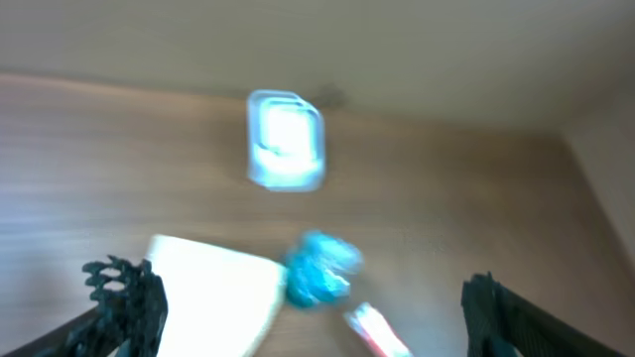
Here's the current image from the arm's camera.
Give me the range from the camera to the spot at pixel x=410, y=164. In cm, please.
Relative to the camera, the spot at pixel x=410, y=164 sits at a depth of 63.7 centimetres.
At what distance from the camera does the spot at pixel x=232, y=299 appear, in cm?
From the look of it, the spot at pixel x=232, y=299 is 40.7 centimetres from the camera.
Is the spot at pixel x=325, y=155 more in the foreground than the spot at pixel x=468, y=147? Yes or no?
Yes.
distance from the spot at pixel x=610, y=99 to the spot at pixel x=468, y=147, in cm?
The distance from the spot at pixel x=610, y=99 to the spot at pixel x=468, y=147 is 36.3 centimetres.
